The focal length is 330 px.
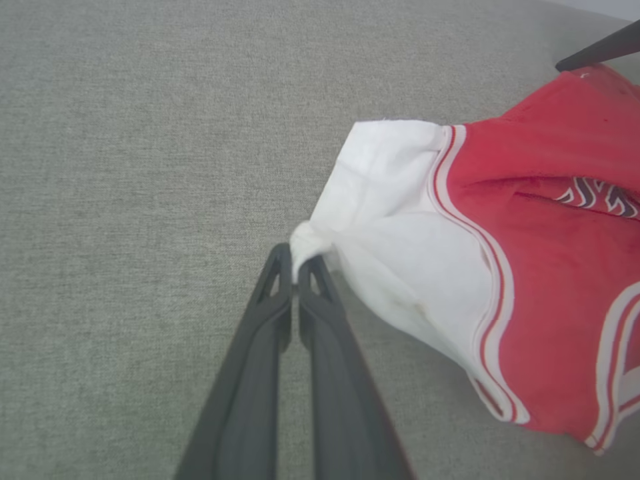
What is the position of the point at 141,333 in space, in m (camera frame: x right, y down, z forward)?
(-0.081, 0.042, 0.144)

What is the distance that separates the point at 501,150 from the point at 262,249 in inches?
5.78

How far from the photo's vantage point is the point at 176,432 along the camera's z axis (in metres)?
0.14

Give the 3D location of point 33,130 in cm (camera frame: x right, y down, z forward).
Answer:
(-16.0, -6.1, 16.8)

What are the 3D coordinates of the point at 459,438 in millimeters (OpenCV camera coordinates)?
(68, 98, 162)

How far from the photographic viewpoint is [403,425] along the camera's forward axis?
6.21 inches

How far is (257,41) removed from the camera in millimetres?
232

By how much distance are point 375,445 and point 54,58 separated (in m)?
0.27

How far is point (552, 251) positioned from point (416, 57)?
177 mm

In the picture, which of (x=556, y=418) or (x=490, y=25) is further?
(x=490, y=25)

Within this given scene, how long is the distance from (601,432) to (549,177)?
14.3cm

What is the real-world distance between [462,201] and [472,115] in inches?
3.47

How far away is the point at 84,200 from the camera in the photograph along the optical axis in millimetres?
159

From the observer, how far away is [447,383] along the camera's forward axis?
16.8 cm

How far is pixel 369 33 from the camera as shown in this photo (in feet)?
0.86

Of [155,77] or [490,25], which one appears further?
[490,25]

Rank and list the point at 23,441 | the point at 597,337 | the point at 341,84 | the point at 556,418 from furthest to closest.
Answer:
1. the point at 341,84
2. the point at 597,337
3. the point at 556,418
4. the point at 23,441

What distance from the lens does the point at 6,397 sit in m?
0.13

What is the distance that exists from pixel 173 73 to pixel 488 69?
0.25 metres

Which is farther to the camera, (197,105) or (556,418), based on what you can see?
(197,105)

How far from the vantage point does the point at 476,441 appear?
0.536ft

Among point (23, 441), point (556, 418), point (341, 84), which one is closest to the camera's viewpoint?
point (23, 441)

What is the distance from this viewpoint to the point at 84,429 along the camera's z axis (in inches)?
5.08
